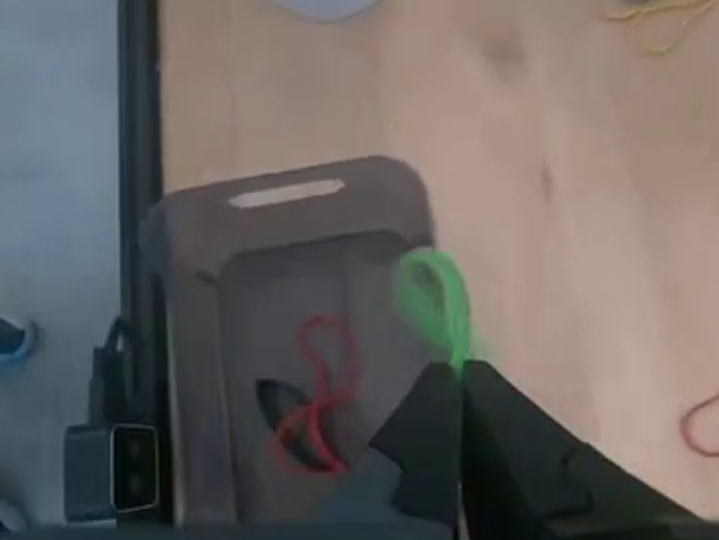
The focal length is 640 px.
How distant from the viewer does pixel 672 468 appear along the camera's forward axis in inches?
12.93

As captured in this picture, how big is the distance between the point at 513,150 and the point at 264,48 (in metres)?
0.175

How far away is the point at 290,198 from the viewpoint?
13.44 inches

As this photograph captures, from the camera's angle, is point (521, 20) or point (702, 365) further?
point (521, 20)

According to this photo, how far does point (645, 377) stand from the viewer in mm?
342

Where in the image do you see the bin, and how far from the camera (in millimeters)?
[213, 263], 386 millimeters

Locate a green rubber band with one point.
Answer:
[434,302]

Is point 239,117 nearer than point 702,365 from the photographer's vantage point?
No

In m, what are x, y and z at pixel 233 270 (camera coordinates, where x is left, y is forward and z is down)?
(0.074, 0.387, 0.001)

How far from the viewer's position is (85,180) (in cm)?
122.4

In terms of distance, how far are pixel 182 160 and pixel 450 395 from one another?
1.181ft

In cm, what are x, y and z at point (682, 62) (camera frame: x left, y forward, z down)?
(-19.8, 38.3, -12.8)

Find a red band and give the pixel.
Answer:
(318,403)

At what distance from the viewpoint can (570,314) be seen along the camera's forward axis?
356 millimetres

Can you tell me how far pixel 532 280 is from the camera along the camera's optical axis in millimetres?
364

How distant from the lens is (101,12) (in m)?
1.330

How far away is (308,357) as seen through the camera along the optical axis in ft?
1.207

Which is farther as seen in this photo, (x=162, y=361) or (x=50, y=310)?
(x=50, y=310)

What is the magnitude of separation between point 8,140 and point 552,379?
1258 millimetres

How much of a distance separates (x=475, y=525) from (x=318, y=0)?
382mm
